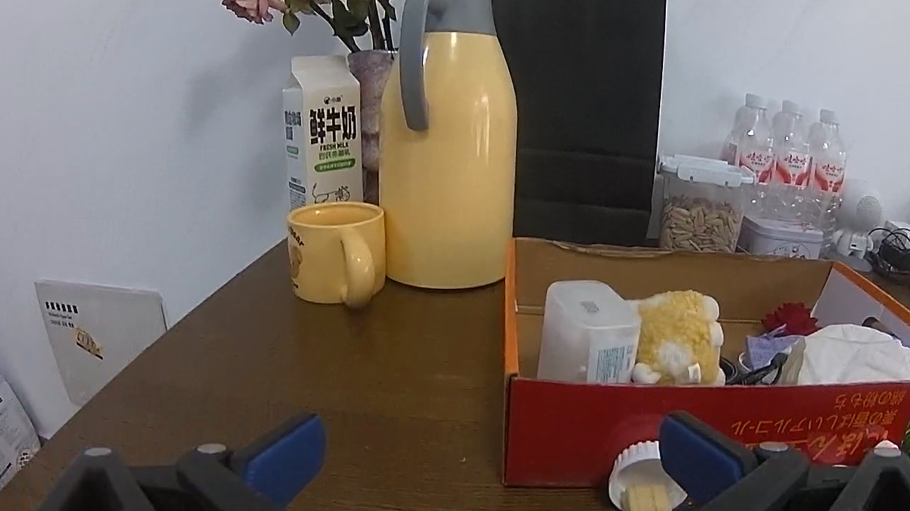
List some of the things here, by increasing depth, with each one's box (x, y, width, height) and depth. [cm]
- yellow plush toy: [632, 290, 93, 95]; 28.5 cm
- yellow mug: [287, 202, 99, 107]; 45.1 cm
- white milk carton: [283, 56, 80, 153]; 53.5 cm
- flower vase: [348, 50, 48, 154]; 56.3 cm
- clear plastic food jar: [659, 155, 95, 97]; 59.5 cm
- clear water bottle: [807, 109, 40, 124]; 63.9 cm
- white plastic bottle: [738, 108, 36, 107]; 64.4 cm
- clear water bottle: [767, 101, 44, 122]; 64.6 cm
- clear water bottle: [719, 93, 47, 72]; 64.8 cm

